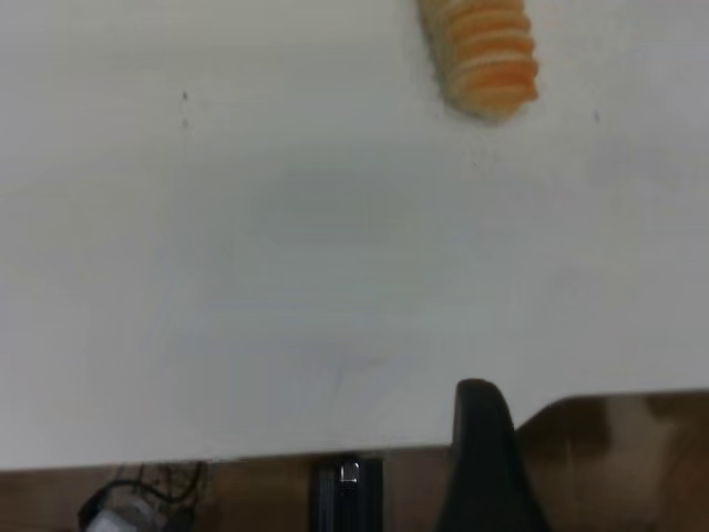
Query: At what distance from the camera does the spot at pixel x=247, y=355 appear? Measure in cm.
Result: about 40.2 cm
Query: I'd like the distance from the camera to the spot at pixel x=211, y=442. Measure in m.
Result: about 0.389 m
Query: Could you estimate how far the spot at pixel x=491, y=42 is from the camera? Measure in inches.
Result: about 16.5 in
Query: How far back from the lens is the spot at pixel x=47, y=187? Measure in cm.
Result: about 42.3 cm
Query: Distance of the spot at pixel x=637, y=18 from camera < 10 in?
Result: no
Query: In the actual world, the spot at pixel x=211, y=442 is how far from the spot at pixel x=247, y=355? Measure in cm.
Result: about 5.3 cm
